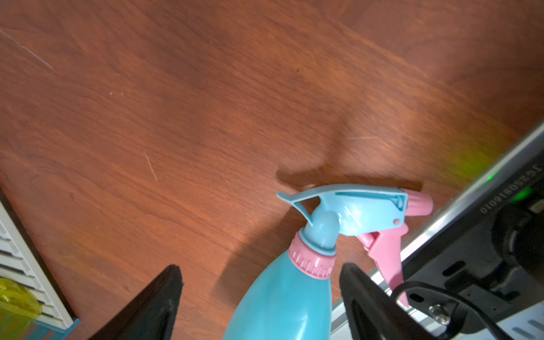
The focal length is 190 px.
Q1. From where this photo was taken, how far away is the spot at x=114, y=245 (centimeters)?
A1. 23.1 centimeters, roughly.

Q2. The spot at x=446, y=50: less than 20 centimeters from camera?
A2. Yes

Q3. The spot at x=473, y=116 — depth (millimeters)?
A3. Somewhere near 106 millimeters.

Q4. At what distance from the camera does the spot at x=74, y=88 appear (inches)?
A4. The spot at x=74, y=88 sits about 6.4 inches away.

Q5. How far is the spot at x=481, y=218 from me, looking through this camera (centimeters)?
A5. About 11.7 centimeters from the camera.

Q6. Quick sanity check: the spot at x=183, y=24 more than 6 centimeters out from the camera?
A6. Yes

